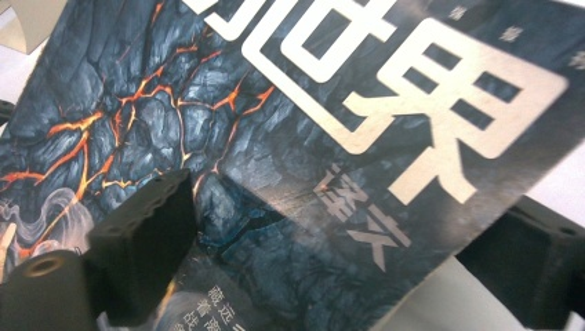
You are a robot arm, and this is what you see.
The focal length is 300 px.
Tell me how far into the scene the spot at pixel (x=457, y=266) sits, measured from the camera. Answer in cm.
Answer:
11.8cm
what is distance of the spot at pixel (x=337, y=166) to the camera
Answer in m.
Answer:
0.091m
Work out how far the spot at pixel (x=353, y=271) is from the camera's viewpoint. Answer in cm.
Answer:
8.4cm
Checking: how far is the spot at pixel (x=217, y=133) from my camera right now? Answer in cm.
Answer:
10.9cm
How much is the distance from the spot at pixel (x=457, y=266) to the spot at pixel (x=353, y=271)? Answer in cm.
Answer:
5.9cm
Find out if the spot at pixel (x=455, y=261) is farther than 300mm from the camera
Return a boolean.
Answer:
false
